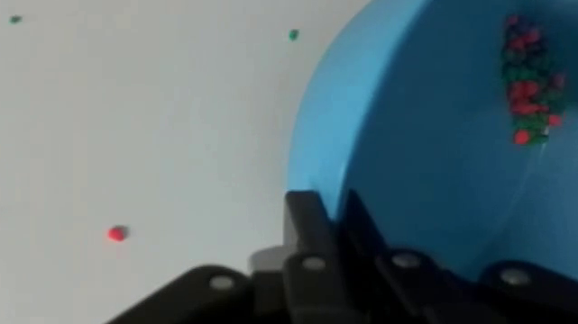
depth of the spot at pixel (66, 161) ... 21.8 cm
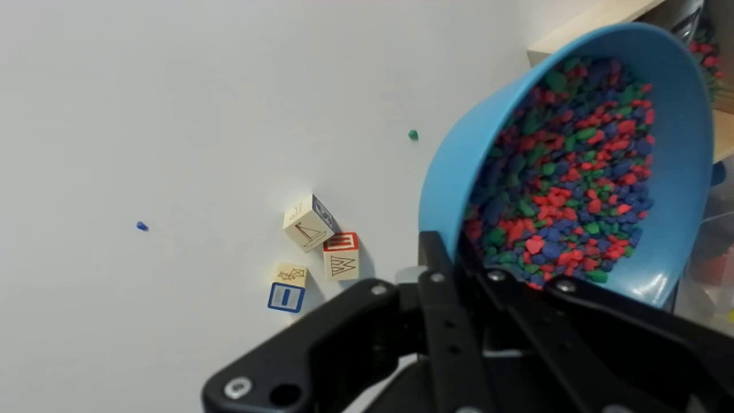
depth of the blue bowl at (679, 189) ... 21.6 cm
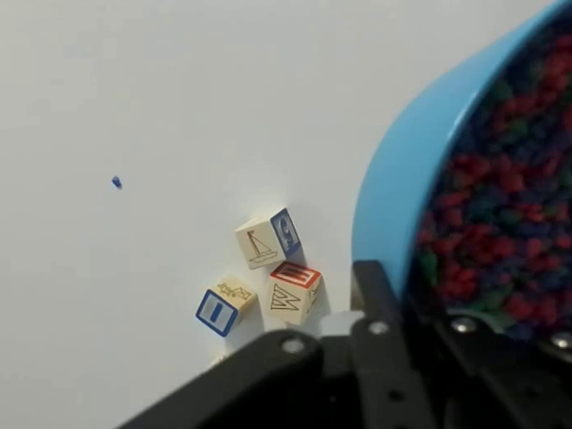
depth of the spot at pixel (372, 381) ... 10.1 cm
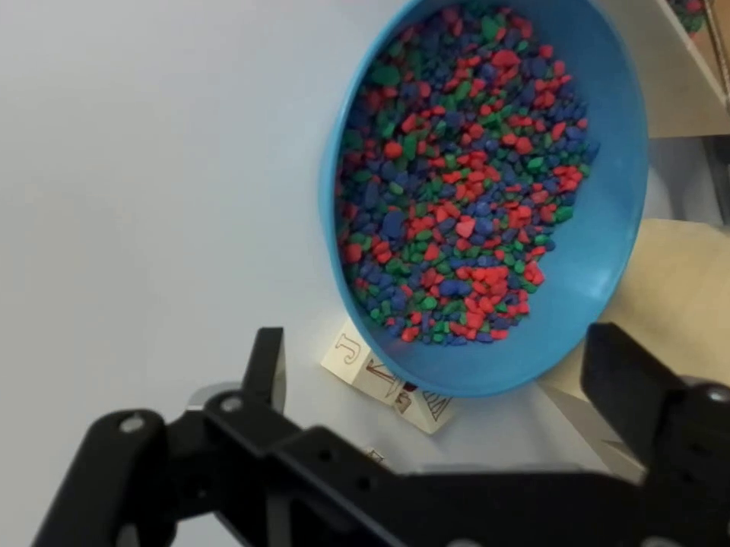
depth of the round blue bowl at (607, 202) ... 28.9 cm
